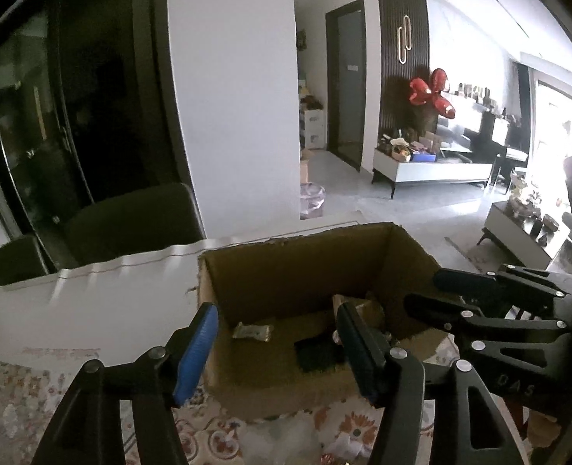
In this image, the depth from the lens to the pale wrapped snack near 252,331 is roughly 0.30 m.
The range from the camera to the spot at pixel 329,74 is 2.71 m.
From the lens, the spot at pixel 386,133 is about 2.15 m away.
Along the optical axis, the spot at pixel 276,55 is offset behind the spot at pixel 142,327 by 0.60 m.
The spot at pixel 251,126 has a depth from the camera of 1.12 m.
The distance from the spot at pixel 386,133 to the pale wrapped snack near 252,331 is 2.42 m.
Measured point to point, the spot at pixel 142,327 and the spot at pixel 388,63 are 2.56 m apart.
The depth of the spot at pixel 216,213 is 1.33 m.
